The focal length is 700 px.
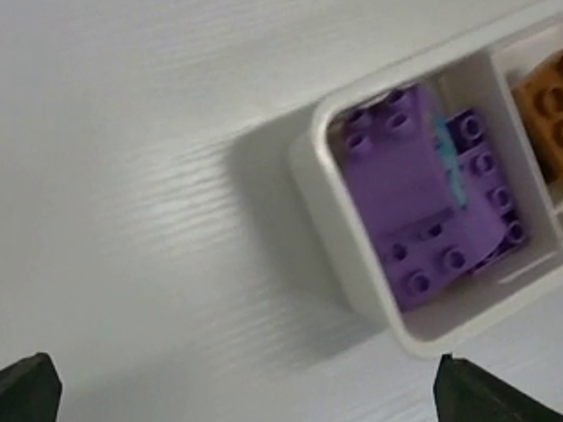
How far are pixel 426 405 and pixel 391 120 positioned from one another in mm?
135

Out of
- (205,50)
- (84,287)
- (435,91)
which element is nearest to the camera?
(84,287)

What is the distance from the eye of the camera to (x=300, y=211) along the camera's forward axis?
0.290 meters

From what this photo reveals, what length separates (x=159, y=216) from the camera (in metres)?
0.273

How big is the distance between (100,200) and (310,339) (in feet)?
0.334

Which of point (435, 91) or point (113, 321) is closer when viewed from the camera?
point (113, 321)

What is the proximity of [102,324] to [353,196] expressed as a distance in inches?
4.22

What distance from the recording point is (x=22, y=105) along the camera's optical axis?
0.261 m

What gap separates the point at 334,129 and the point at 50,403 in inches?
6.16

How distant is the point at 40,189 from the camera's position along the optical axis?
0.260 m

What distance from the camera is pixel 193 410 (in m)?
0.272

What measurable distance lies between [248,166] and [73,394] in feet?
0.368

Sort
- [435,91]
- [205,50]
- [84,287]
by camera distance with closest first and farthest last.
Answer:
[84,287] → [205,50] → [435,91]

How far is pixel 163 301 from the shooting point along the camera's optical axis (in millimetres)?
271

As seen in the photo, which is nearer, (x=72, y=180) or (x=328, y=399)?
(x=72, y=180)

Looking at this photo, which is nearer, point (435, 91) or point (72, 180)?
point (72, 180)

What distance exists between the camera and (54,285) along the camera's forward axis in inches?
10.21

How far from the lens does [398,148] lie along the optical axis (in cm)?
23.4

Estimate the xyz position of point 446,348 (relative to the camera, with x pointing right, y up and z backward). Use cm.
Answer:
(5.7, -4.8, -24.0)

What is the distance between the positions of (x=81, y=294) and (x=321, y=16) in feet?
0.491

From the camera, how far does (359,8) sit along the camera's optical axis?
1.001ft

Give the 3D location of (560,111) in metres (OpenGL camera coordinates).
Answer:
(0.118, 0.042, -0.303)

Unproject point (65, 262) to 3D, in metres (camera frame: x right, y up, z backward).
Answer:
(-0.081, -0.020, -0.261)
